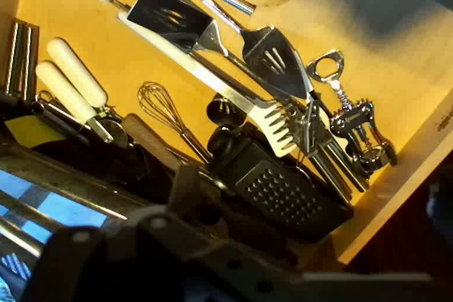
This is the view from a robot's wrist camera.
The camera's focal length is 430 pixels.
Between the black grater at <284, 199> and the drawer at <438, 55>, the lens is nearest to the drawer.
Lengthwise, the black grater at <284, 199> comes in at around 9.1 inches.
